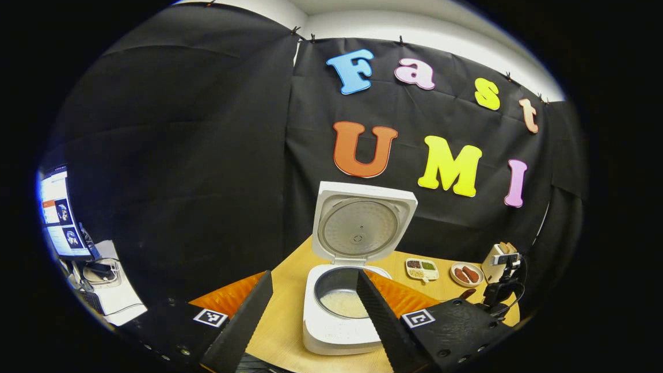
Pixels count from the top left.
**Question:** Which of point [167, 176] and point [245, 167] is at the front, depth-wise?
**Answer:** point [167, 176]

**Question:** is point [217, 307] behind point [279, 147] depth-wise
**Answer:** No.

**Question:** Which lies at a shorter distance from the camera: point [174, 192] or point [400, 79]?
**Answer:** point [174, 192]

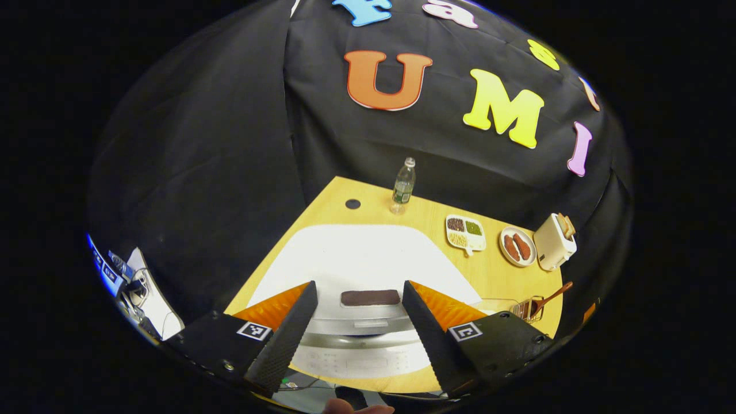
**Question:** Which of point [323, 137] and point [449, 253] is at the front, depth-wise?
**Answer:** point [449, 253]

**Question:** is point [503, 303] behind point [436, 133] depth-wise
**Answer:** No.

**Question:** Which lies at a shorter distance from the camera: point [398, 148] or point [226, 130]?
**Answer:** point [226, 130]

